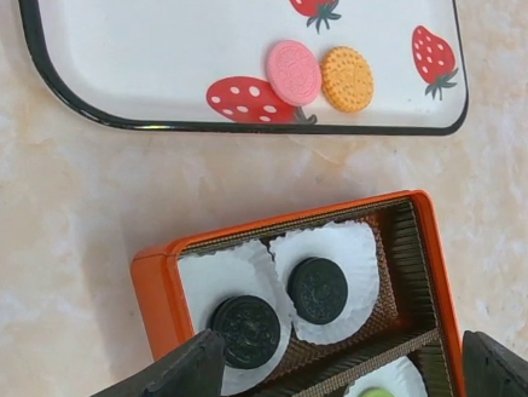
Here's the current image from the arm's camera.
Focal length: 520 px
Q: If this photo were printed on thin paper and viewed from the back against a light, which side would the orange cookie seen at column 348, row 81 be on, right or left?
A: left
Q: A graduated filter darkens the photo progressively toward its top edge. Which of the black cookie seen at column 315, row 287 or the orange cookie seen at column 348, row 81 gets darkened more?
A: the orange cookie
